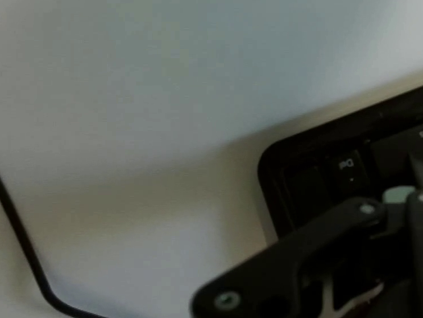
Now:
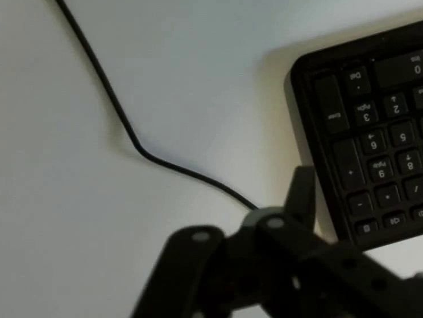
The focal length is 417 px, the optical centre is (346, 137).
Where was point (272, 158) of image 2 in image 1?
hidden
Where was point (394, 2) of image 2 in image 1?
[388, 67]
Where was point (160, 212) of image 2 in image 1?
out of view
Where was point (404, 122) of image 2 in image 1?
hidden
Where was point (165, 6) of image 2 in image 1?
[91, 99]
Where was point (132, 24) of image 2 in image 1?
[47, 125]
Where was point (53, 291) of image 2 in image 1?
out of view
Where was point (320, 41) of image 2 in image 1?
[297, 124]
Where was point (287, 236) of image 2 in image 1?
on the gripper
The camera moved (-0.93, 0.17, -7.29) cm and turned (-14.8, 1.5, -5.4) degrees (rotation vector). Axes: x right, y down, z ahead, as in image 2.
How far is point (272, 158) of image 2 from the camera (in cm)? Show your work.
In image 1: hidden, so can't triangulate
Depth: about 28.1 cm
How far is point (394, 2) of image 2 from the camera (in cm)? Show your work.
In image 1: (388, 67)
Lens distortion: small
Corrected for the turn = (388, 67) rotated by (14.8, -1.5, 5.4) degrees = (392, -47)
Shift in y = -47 - 2 = -49 px
Pixels from centre = -47 - 137 = -184 px
Depth = (focal length * move down - pixels from centre * move ahead) / shift = (417 * 0.17 - (-184) * (-7.29)) / (-49) = (70.89 - 1341.36) / (-49) = -1270.47 / (-49) = 25.9 cm
